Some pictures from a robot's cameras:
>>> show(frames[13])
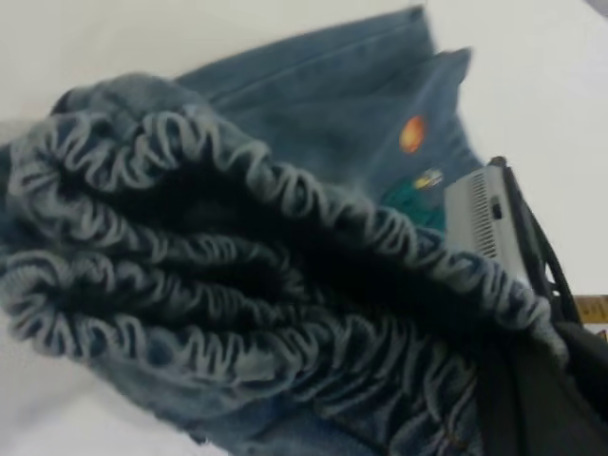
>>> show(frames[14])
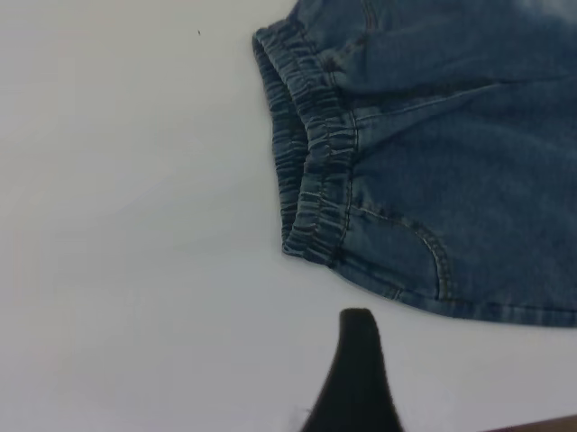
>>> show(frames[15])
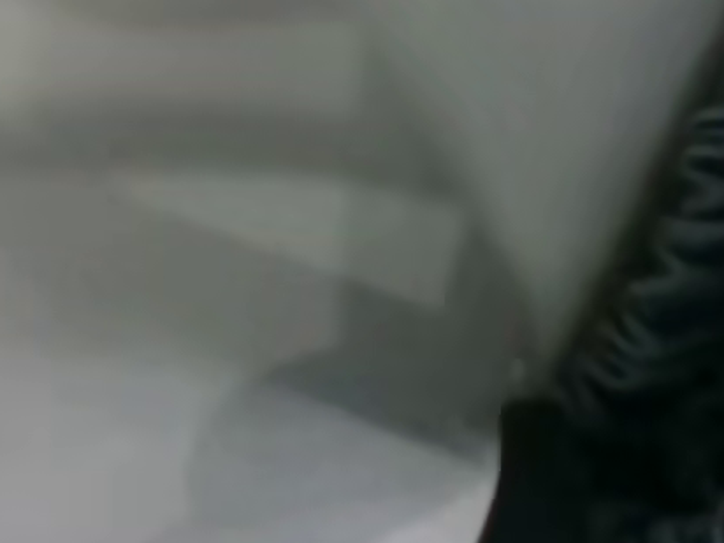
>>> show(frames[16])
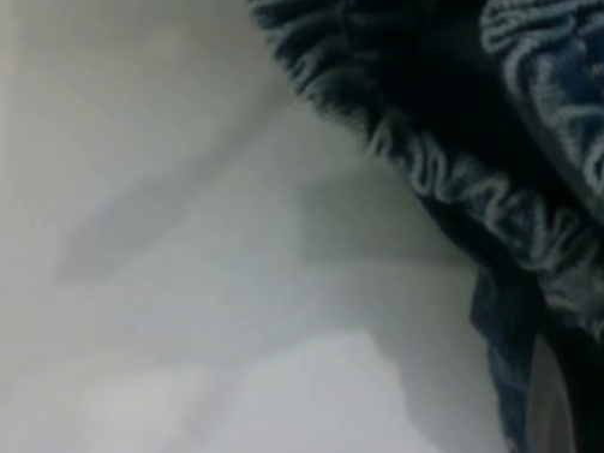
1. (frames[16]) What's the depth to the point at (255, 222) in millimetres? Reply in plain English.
The point at (255, 222) sits about 162 mm away.
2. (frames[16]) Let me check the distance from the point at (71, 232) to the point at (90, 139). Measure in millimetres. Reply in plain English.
About 20 mm, straight-line.
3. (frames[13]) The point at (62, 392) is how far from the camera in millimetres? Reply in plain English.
261 mm or so.
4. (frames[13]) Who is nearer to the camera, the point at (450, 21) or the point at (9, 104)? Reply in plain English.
The closer one is the point at (9, 104).
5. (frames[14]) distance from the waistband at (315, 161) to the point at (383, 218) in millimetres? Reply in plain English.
Estimated: 72 mm.
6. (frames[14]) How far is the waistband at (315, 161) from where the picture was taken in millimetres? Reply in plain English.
453 mm from the camera.
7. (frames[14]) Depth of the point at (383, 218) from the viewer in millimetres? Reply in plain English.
About 441 mm.
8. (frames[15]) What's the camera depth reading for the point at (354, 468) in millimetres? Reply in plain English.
Its depth is about 122 mm.
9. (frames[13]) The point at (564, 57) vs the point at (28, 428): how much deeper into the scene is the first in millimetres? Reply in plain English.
276 mm more distance.
